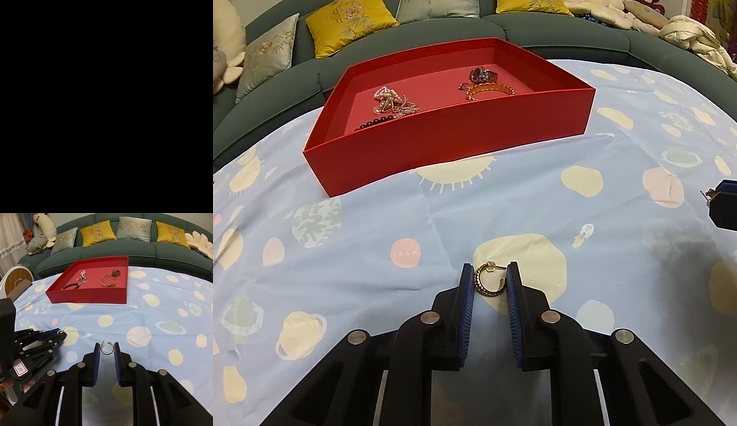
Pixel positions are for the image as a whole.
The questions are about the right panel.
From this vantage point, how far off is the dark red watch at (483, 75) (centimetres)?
The camera is 28.1 centimeters from the dark red watch at (483, 75).
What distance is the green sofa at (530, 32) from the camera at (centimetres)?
Somewhere near 73.0 centimeters.
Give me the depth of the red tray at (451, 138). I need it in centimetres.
17.1 centimeters or so.
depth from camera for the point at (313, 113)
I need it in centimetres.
Roughly 29.6 centimeters from the viewpoint.
